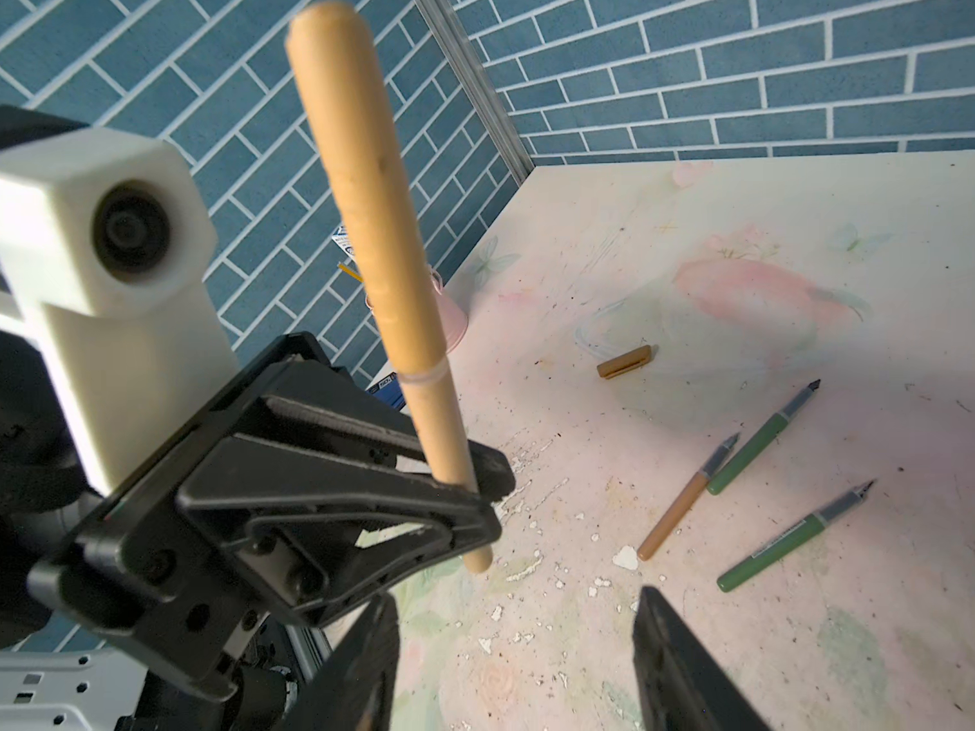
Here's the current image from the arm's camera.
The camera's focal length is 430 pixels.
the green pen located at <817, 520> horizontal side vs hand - Right.
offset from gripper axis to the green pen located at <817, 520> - Right: 21 centimeters and down: 14 centimeters.
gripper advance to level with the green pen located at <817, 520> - 16 centimeters.
